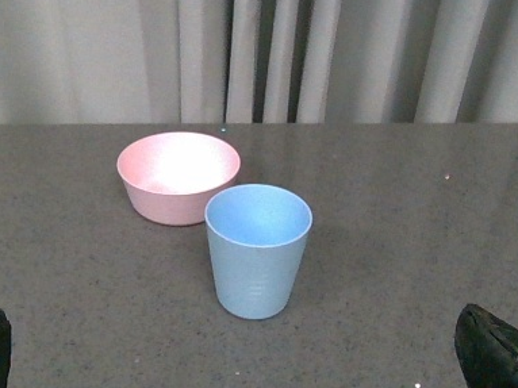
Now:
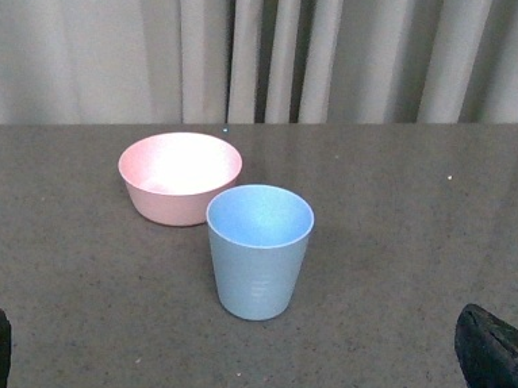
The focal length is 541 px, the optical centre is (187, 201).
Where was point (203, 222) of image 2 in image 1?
[201, 221]
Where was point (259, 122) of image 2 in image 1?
[257, 121]
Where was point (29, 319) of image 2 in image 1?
[27, 319]
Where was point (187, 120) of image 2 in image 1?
[185, 120]
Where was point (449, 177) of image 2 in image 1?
[447, 177]
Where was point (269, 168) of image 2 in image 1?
[268, 167]
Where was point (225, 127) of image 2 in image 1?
[223, 127]
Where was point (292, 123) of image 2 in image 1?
[291, 123]
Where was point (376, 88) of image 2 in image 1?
[374, 88]
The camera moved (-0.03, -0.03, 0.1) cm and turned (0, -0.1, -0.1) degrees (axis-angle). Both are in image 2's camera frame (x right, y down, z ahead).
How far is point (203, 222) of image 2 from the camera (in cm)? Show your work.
Match in image 1: (201, 221)
Lens distortion: small
With the camera's turn undone = (201, 221) rotated by (0, 0.1, 0.1) degrees = (202, 221)
Shift in x = 202 − 203 = -1 px, too small to triangulate
Depth ≈ 51.6 cm
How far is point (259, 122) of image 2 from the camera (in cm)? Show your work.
Match in image 1: (257, 121)
Lens distortion: small
With the camera's turn undone = (257, 121) rotated by (0, 0.1, 0.1) degrees = (258, 121)
Shift in x = 258 − 259 = -1 px, too small to triangulate
Depth ≈ 71.4 cm
